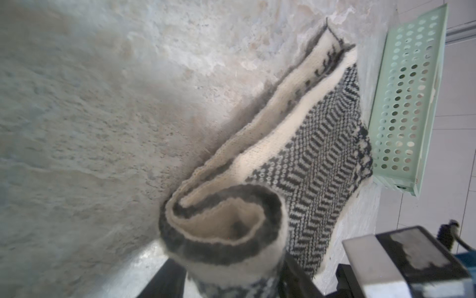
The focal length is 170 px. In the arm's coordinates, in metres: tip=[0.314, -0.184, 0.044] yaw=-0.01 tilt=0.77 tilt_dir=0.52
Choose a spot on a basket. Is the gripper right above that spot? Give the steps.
Basket: at (407, 103)
Where the gripper would land: (203, 224)
Gap right in the picture ≈ 0.415 m
Gap up in the picture ≈ 0.115 m
Picture right, in the arm's axes = (cos(yaw), sin(yaw)) = (cos(-0.01), sin(-0.01)) = (1.000, -0.010)
Picture up, in the arm's axes = (-sin(yaw), cos(yaw)) = (0.010, 1.000)
Move = gap right × picture right + gap up × picture up = 0.415 × (1.000, -0.010) + 0.115 × (0.010, 1.000) = (0.416, 0.111) m
Goal = tip + move = (0.314, -0.184) + (0.416, 0.111) = (0.730, -0.073) m
Distance to move = √(0.416² + 0.111²) = 0.431 m
Lined up (within 0.02 m)? 0.431 ≥ 0.02, so no
